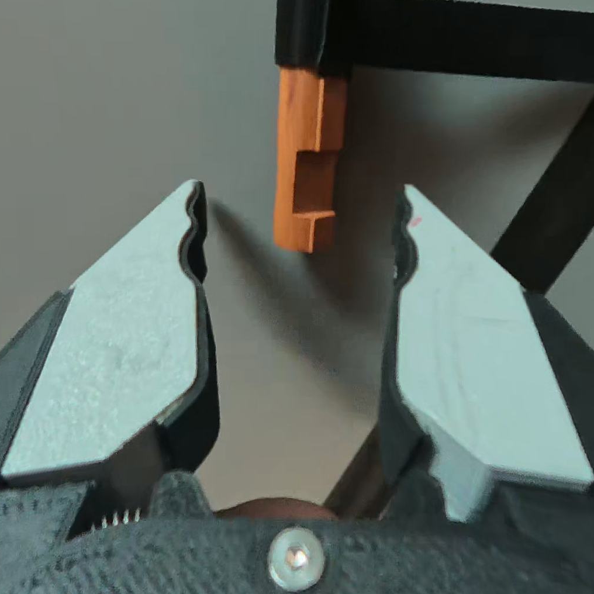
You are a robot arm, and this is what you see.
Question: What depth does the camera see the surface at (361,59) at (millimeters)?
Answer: About 115 mm

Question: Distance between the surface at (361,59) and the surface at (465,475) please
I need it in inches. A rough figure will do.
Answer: About 4 in

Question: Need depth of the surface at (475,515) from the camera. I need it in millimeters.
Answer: About 71 mm

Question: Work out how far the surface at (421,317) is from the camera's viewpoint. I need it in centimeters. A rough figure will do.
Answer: About 9 cm

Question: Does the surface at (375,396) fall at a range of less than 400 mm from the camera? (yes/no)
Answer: Yes

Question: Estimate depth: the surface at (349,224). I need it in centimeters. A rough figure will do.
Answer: About 16 cm

